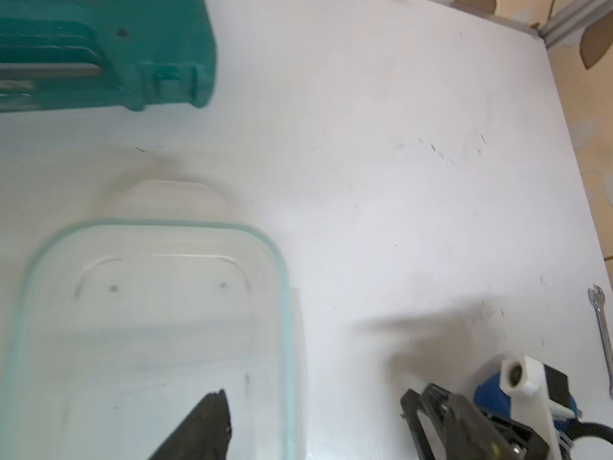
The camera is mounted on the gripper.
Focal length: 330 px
**Tell me the sideways offset of the lid @ [150, 318] relative to the end effector. Measure in centimetres. Use signs: + is right.**
-13.5

**What is the projected distance from the fingertips to the lid @ [150, 318] along the approach direction? Measure in centimetres.**
12.4

